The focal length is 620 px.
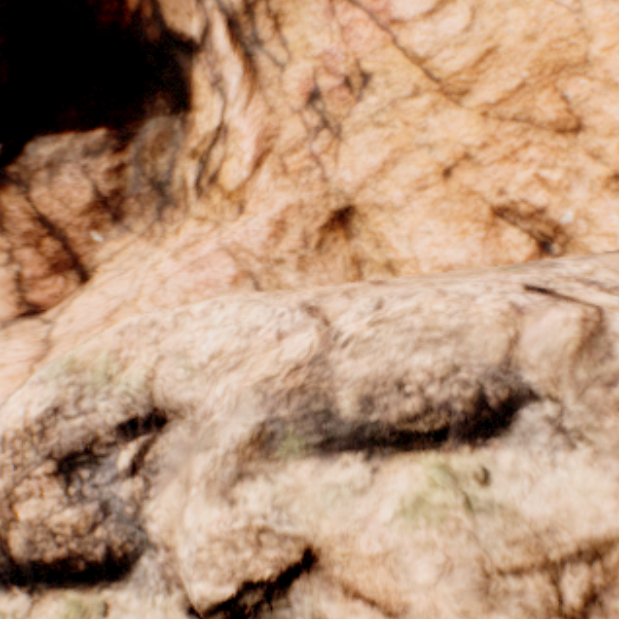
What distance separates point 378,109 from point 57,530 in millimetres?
6694

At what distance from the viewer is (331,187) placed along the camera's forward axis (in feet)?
27.7

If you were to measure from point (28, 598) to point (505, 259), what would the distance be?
19.0ft

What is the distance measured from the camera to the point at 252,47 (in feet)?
32.6

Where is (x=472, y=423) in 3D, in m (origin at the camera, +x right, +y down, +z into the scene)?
(0.74, 0.52, 2.70)

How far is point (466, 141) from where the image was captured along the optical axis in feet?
26.7

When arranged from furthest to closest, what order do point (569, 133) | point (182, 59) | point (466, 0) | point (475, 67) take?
1. point (182, 59)
2. point (466, 0)
3. point (475, 67)
4. point (569, 133)

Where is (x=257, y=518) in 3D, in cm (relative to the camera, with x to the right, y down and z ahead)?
(-25, 108, 315)

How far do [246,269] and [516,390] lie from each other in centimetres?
550

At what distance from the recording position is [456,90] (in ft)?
28.0

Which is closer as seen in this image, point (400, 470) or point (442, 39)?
point (400, 470)

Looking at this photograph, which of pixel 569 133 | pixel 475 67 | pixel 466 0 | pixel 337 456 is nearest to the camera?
pixel 337 456

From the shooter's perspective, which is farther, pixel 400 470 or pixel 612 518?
pixel 400 470

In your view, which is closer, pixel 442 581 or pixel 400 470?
pixel 442 581

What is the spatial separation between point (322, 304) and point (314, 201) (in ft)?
15.8

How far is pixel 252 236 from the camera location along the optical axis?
8.20 meters

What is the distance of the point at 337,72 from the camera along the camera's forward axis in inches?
367

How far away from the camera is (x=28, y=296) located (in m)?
8.89

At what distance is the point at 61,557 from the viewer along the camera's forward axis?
4.31 meters

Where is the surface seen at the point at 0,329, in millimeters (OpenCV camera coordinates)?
(-3657, 312, 8111)

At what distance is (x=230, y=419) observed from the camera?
360 cm

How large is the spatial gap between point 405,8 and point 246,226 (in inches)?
159

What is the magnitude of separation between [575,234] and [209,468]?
219 inches
